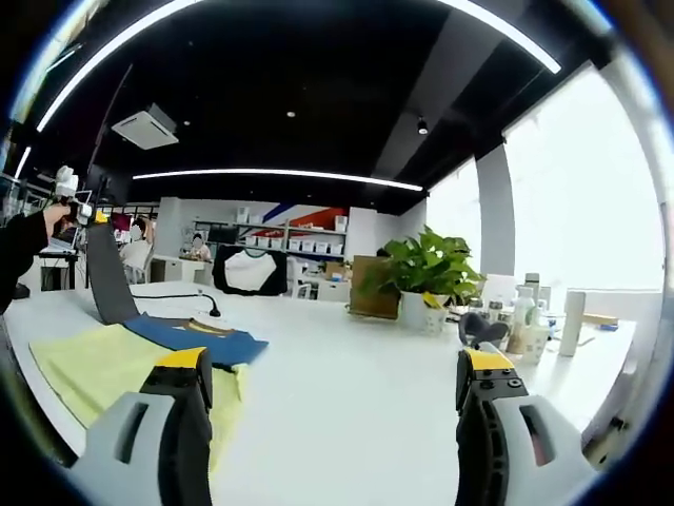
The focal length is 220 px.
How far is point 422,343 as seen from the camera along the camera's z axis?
54.4 cm

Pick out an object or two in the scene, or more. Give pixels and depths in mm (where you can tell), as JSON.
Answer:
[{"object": "black cable", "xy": [215, 311]}, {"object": "white table", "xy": [358, 422], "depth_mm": 212}, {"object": "garment", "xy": [200, 335], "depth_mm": 398}, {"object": "potted plant", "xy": [427, 276], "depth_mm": 660}, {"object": "yellow-green template", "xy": [95, 369]}]

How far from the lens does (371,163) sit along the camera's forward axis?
3.732 meters

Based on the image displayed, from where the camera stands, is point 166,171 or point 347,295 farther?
point 166,171

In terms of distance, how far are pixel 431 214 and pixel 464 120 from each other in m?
2.207

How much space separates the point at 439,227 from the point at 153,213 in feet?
25.530

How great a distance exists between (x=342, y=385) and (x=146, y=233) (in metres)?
2.943

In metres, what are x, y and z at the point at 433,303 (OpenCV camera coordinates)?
(0.314, 0.161, 0.647)

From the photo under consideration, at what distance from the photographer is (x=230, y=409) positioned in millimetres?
193

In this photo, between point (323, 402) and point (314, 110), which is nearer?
point (323, 402)

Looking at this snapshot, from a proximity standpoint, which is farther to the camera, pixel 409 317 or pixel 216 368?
pixel 409 317

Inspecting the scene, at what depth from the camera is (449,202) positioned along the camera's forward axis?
335.8cm

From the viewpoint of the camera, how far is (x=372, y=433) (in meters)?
0.189

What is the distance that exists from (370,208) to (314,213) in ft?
4.725

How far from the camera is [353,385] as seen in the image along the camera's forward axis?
12.27 inches

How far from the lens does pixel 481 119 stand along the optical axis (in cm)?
184.3

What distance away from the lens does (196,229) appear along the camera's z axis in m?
5.350

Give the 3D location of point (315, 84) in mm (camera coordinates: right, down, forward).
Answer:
(-215, -1876, 1971)
